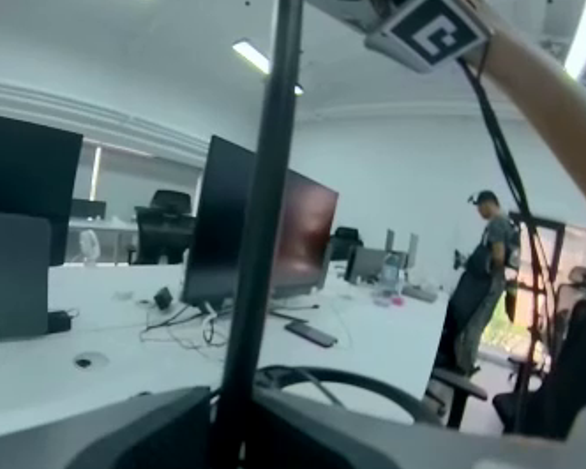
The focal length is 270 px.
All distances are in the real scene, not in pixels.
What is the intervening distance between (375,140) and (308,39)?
1.637 m

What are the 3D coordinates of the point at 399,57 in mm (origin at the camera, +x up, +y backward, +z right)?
(137, -195, 89)

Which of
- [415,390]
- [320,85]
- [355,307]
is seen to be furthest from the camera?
[320,85]

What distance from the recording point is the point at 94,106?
2.275 meters

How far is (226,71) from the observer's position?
12.369 feet

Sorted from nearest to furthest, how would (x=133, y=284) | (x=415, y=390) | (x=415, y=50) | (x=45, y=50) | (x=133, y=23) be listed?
(x=415, y=50) → (x=415, y=390) → (x=133, y=284) → (x=45, y=50) → (x=133, y=23)

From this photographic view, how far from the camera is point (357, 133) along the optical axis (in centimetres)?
406.2

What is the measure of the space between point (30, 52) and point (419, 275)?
4.742 metres

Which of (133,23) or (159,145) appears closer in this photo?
(133,23)

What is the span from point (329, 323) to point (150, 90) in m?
3.797

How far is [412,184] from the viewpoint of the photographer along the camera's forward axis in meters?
3.606

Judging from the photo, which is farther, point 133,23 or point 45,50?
point 133,23

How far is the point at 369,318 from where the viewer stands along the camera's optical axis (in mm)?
1087

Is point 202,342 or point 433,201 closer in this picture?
point 202,342

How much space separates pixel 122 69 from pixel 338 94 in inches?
123.63

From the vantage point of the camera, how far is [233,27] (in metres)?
2.902

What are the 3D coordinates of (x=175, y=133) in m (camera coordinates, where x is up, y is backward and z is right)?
(1.455, -3.357, -1.548)

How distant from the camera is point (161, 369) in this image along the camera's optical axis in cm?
42.0

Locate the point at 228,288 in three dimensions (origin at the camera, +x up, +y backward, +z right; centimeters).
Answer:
(-13.4, -64.2, -15.8)

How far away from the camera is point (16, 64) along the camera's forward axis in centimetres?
170.3

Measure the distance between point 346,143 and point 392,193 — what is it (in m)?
1.042

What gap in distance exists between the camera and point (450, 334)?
1724 millimetres

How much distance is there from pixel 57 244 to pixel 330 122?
14.299 feet
